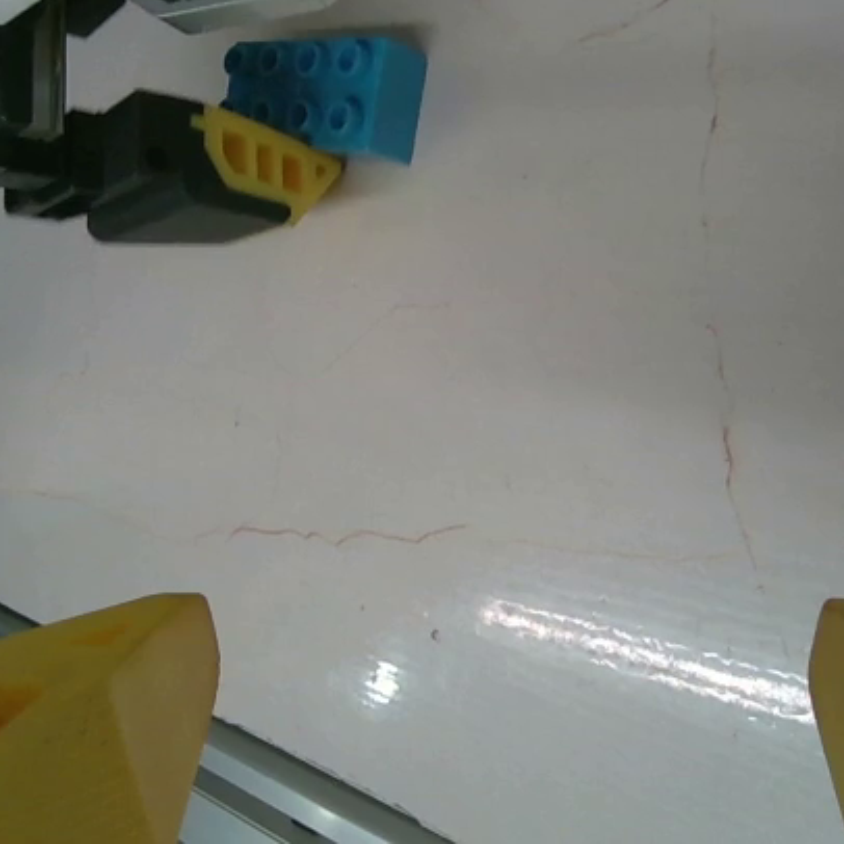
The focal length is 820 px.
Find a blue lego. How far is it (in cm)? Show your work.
Position in the image: (348, 94)
Edges: (314, 146), (329, 39)
Size in the image = √((329 − 314)² + (146 − 39)²) = 108 px
Physical size ≈ 3.0 cm
Distance = focal length × physical size / size in the image = 820 × 3.0 / 108 = 22.8 cm
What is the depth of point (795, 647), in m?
0.175
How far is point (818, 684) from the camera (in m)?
0.093
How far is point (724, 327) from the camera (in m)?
0.186
